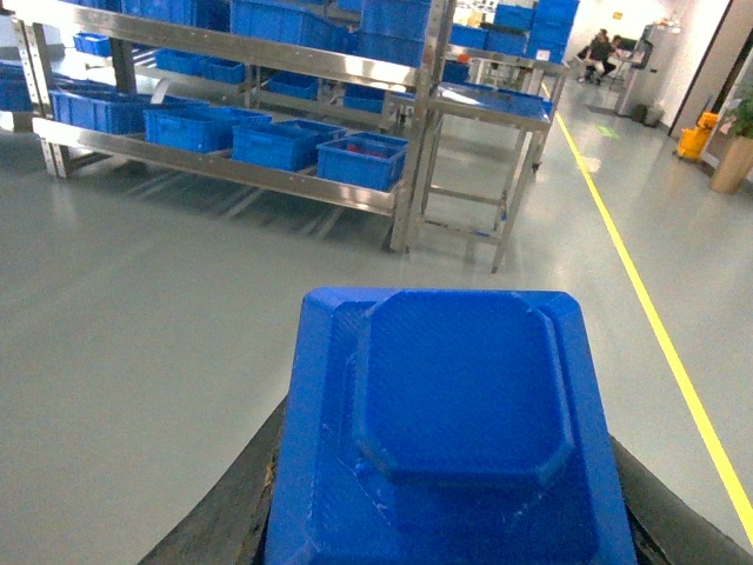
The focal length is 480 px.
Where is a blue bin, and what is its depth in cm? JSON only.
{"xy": [453, 447], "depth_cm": 6.1}
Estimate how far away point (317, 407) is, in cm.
6.7
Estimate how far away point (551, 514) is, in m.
0.062
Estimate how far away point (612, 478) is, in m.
0.066
